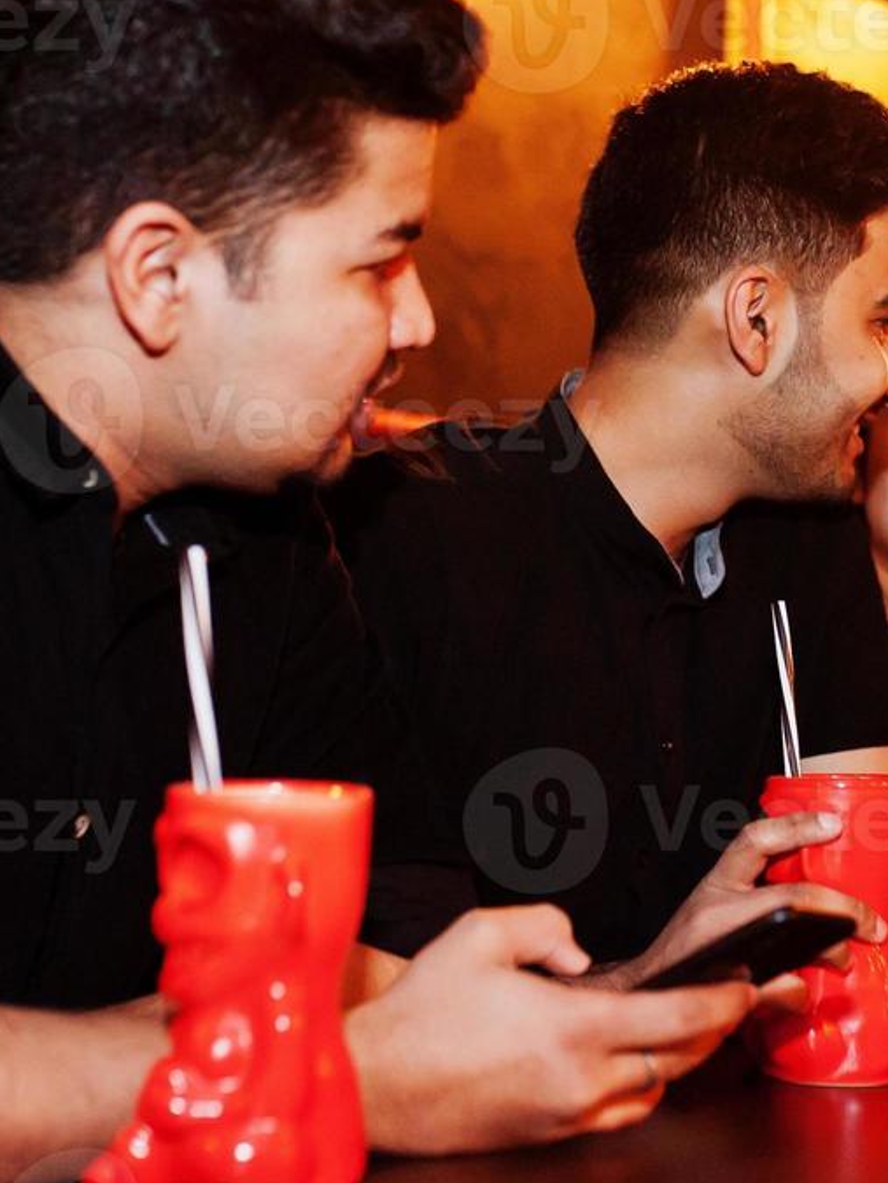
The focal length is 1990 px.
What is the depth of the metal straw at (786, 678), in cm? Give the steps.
Edges: (779, 599), (793, 777)
True size: about 12.4 cm
Apparent size = sqrt((793 - 779)^2 + (777 - 599)^2) = 179 px
Depth = focal length * true size / apparent size = 1990 * 12.4 / 179 = 137.9 cm
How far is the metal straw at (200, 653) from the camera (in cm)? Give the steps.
Edges: (192, 545), (207, 790)
True size: about 12.0 cm
Apparent size = sqrt((207 - 192)^2 + (790 - 545)^2) = 245 px
Depth = focal length * true size / apparent size = 1990 * 12.0 / 245 = 97.5 cm
